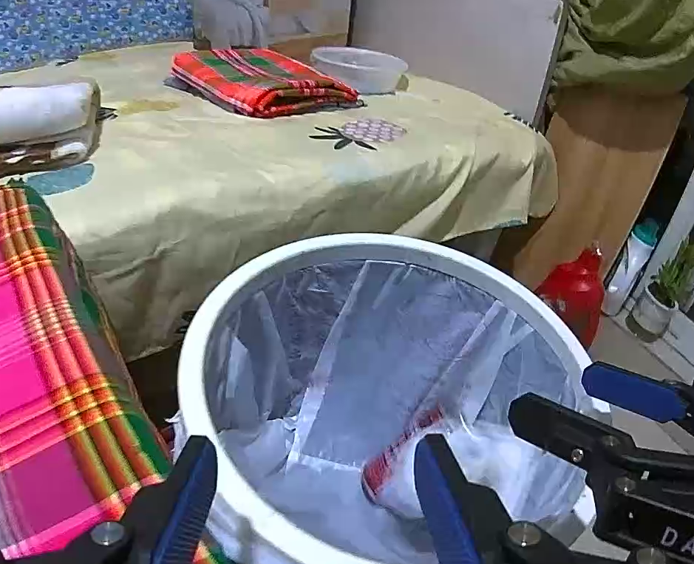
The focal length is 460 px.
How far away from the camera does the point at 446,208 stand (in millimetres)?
754

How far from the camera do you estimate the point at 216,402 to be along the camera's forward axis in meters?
0.230

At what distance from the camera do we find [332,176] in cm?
60.5

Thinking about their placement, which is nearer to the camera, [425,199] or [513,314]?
[513,314]

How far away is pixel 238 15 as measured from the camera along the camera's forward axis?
1.030m

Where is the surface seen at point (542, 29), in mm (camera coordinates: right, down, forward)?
(434, -562, 826)

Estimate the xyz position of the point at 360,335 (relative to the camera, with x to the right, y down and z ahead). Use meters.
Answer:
(0.010, 0.041, 0.348)

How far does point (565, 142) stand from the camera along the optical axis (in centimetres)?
95.1

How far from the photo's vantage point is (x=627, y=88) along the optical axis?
781mm

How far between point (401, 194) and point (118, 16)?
3.455 ft

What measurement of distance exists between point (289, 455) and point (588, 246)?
909mm

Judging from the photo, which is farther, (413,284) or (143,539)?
(413,284)

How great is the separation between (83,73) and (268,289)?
1.017 metres

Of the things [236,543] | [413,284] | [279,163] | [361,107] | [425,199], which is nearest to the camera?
[236,543]

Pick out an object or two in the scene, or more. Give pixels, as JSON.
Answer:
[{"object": "clear liner", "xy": [380, 351]}]

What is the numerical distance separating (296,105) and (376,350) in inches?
22.09

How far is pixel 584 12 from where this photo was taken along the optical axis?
0.756m

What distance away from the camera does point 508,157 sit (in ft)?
2.669
